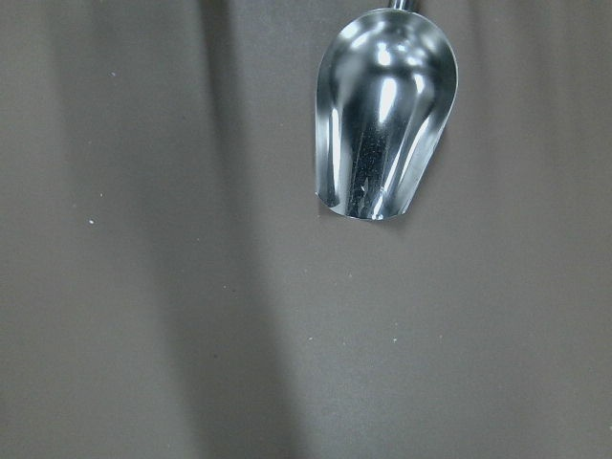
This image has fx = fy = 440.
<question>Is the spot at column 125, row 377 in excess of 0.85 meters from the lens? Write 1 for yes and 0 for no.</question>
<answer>0</answer>
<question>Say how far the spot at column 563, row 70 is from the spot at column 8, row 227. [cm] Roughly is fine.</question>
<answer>45 centimeters.</answer>
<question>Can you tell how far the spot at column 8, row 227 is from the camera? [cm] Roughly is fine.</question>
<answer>36 centimeters.</answer>
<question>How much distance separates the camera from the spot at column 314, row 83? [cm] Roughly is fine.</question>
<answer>34 centimeters.</answer>
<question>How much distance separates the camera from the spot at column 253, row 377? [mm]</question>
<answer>359 millimeters.</answer>
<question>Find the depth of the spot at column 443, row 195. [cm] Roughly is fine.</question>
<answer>34 centimeters.</answer>
